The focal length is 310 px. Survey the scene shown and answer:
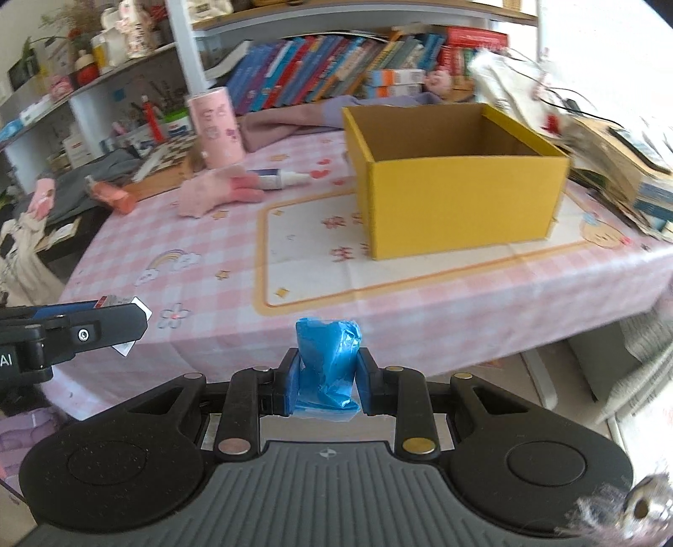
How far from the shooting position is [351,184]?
1.517 ft

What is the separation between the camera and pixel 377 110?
1.328 ft

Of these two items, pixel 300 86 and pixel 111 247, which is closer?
pixel 111 247

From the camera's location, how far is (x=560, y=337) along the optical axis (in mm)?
386

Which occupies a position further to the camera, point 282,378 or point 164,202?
point 164,202

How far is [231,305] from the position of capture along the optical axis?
318 mm

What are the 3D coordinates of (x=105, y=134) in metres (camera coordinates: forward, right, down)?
(0.739, -0.707, -0.469)

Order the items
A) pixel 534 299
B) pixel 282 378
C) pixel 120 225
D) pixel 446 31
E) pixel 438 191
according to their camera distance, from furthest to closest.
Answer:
pixel 446 31 > pixel 120 225 > pixel 534 299 > pixel 438 191 > pixel 282 378

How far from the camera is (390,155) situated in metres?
0.458

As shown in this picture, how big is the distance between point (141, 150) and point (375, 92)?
0.679 metres

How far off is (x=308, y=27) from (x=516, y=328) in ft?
2.992

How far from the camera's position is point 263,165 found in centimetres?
55.9

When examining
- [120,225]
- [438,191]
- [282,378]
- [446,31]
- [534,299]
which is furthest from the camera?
[446,31]

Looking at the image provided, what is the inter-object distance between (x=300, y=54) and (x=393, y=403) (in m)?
0.821

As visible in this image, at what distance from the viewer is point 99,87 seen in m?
0.666

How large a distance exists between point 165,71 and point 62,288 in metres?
0.718

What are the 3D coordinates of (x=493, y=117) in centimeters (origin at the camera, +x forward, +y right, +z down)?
(37.9, 25.2, -24.7)

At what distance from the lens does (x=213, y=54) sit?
2.398 feet

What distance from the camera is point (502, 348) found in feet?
1.206

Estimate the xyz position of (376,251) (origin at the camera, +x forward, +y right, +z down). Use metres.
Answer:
(0.328, 0.053, -0.031)

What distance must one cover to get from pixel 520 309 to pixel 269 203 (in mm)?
369

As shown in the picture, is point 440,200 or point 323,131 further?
point 323,131

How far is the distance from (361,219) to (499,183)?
7.12 inches
